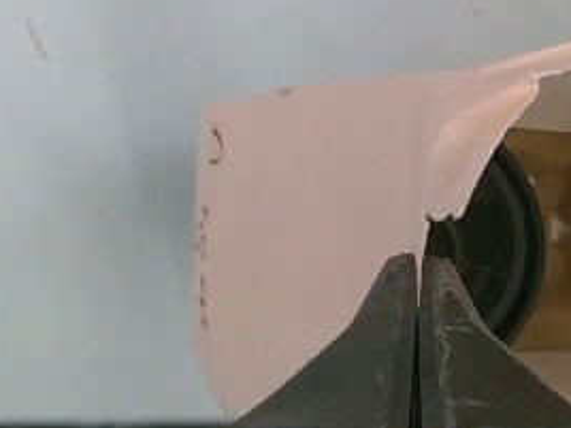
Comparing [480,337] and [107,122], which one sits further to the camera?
[107,122]

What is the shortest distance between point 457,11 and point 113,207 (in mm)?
213

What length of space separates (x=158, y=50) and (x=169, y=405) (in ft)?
0.612

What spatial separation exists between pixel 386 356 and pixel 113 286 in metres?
0.364

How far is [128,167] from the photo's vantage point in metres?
0.452

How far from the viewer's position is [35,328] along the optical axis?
17.55 inches

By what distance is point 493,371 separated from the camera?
89 mm

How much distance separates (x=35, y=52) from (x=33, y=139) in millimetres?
48

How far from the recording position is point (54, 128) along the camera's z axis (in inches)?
18.00

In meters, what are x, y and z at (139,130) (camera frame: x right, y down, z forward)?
(-0.076, -0.045, 0.454)

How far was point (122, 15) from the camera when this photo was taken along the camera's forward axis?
462 millimetres

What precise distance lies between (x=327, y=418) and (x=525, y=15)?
41.3cm

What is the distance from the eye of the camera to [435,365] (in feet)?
0.301

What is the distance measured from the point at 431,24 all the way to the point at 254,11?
0.098 metres

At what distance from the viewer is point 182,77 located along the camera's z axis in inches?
17.94

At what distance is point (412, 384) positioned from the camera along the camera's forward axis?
89 millimetres

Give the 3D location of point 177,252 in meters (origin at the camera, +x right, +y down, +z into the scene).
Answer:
(-0.054, 0.019, 0.446)

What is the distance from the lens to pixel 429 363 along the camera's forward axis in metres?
0.094

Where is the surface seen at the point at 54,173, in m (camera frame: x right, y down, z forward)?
(-0.118, -0.022, 0.454)

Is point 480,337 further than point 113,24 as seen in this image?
No
